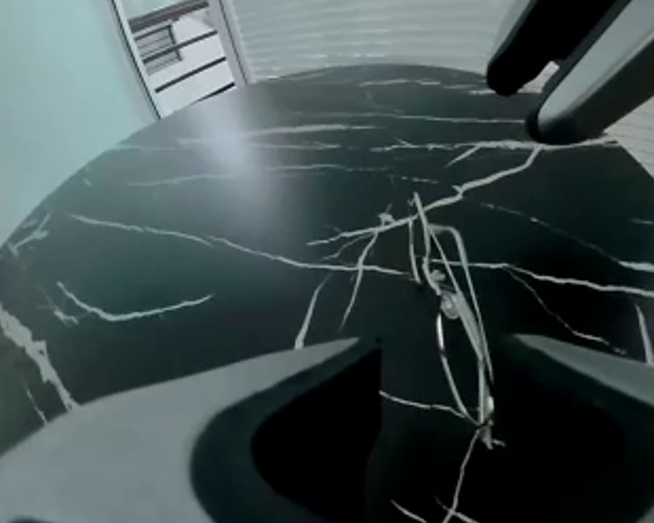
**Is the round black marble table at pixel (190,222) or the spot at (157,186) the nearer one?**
the round black marble table at pixel (190,222)

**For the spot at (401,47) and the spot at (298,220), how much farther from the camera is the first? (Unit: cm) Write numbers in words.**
twenty-three centimetres

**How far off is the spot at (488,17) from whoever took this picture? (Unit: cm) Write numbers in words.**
thirty-five centimetres

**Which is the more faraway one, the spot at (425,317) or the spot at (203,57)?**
the spot at (203,57)

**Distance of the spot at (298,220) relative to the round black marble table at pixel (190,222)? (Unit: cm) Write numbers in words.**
eleven centimetres

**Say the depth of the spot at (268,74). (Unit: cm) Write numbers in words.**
seventy-six centimetres

